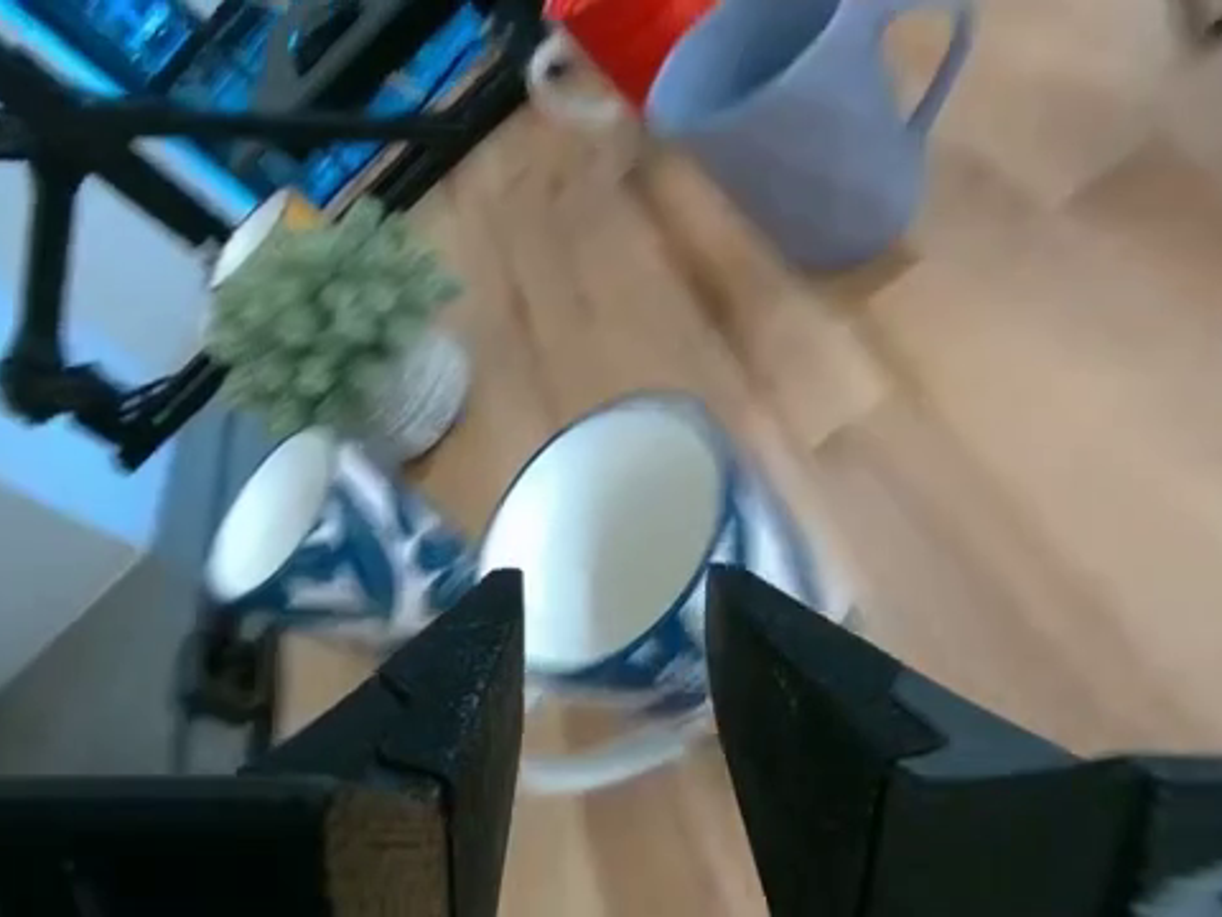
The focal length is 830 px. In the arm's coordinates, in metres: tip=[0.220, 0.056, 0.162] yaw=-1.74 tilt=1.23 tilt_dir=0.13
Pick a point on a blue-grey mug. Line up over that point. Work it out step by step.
Blue-grey mug: at (772, 90)
Going straight down, the gripper lands at: (1023, 903)
Offset right in the image: about 0.038 m, after correcting for the viewing angle (in raw pixels, the point is left of the landing spot)
Offset up in the image: about 0.235 m
Image right, in the arm's axes = (cos(yaw), sin(yaw)) = (cos(-1.74), sin(-1.74)) = (-0.168, -0.986)
Image up, in the arm's axes = (-sin(yaw), cos(yaw)) = (0.986, -0.168)
Move = offset right * image right + offset up * image up = 0.038 * (-0.168, -0.986) + 0.235 * (0.986, -0.168) = (0.225, -0.077) m
New position = tip + move = (0.220, 0.056) + (0.225, -0.077) = (0.445, -0.021) m
Length of the move = sqrt(0.225^2 + (-0.077)^2) = 0.238 m
Lined up before the move (within 0.02 m)? 0.238 >= 0.02, so no
